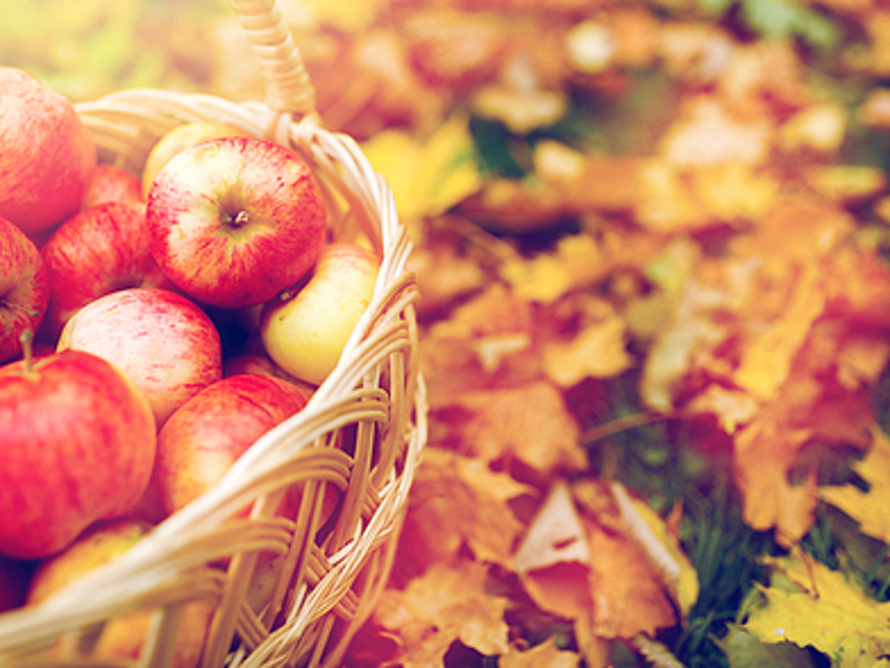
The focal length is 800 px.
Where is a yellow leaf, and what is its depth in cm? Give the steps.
Position in the image: (782, 337)
Edge pixels: (750, 391), (818, 269)
Apparent size = sqrt((818 - 750)**2 + (391 - 269)**2) = 140 px
True size ~ 7.5 cm
Depth = focal length * true size / apparent size = 800 * 7.5 / 140 = 42.9 cm
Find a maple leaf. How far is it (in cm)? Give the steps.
Position in the image: (459, 512)
Edge pixels: (402, 535), (527, 487)
Apparent size = sqrt((527 - 402)**2 + (535 - 487)**2) = 134 px
True size ~ 6.4 cm
Depth = focal length * true size / apparent size = 800 * 6.4 / 134 = 38.2 cm
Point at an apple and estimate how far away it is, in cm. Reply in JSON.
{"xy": [42, 451], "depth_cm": 25.0}
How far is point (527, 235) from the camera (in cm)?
59.5
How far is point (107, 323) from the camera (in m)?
0.323
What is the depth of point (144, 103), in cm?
40.7
